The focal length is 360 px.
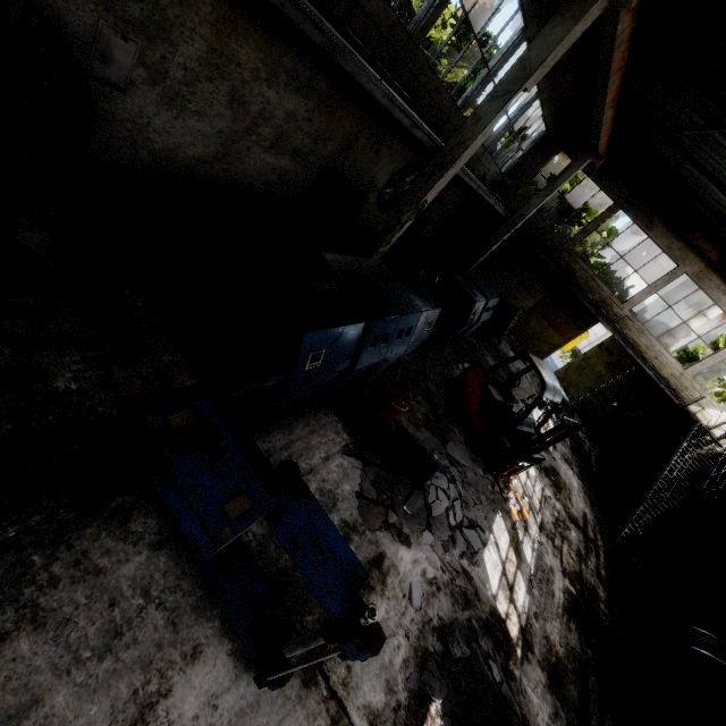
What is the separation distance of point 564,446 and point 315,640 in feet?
47.3

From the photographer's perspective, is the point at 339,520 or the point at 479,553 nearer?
the point at 339,520

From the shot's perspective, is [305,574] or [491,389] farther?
[491,389]

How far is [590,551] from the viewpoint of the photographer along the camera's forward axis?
1012 centimetres

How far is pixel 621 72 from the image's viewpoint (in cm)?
955

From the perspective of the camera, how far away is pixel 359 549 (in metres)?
5.11

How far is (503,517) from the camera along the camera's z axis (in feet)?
26.8

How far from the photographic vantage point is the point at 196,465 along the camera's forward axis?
256 centimetres

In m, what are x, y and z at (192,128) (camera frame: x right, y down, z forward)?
(-3.29, -4.51, 6.99)

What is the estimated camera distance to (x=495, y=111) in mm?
7496

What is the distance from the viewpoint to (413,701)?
4312 millimetres

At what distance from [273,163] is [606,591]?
13670mm

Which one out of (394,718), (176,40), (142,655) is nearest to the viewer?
(142,655)

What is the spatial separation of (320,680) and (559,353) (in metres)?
31.9

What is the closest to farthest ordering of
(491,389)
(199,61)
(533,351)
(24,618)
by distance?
(24,618) → (199,61) → (491,389) → (533,351)

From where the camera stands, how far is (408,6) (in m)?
15.5

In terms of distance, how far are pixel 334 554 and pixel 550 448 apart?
1265 centimetres

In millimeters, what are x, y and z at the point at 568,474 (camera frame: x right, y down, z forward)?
(7294, 3958, 12859)

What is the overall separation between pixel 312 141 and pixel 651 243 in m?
67.1

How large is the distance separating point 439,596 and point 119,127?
9.31 m

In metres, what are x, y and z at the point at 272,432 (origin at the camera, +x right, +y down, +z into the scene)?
(-1.33, 1.03, 5.36)

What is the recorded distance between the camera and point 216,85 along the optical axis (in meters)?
6.61

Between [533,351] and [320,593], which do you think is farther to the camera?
[533,351]
